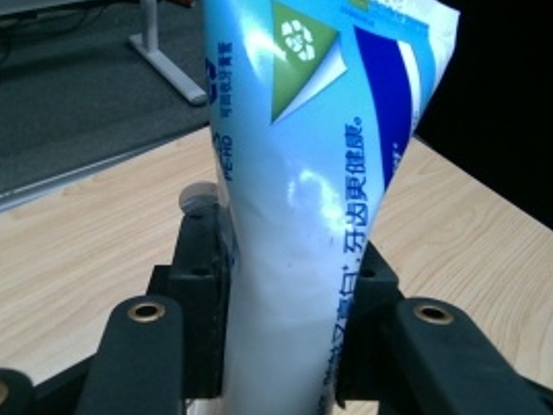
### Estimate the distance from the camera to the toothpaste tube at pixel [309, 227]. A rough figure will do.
7 cm

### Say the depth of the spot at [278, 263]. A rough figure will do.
7 cm

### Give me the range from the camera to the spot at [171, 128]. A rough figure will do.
143 cm

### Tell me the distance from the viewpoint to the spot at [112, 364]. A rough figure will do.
6 cm

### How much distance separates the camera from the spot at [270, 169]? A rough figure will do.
7 cm

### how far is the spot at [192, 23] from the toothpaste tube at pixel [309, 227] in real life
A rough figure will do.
207 cm

